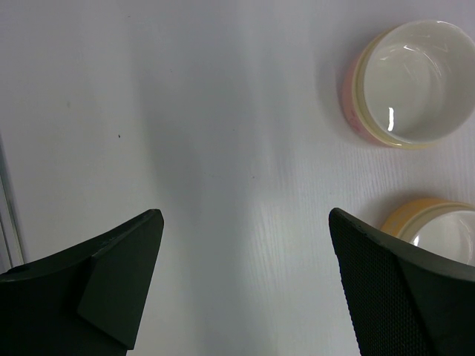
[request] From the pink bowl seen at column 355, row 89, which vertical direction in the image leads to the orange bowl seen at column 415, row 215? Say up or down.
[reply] down
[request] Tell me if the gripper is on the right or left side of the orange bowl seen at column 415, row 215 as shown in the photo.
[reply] left
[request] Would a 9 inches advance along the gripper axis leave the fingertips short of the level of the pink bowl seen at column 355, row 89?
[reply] no
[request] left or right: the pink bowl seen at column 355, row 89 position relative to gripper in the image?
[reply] right
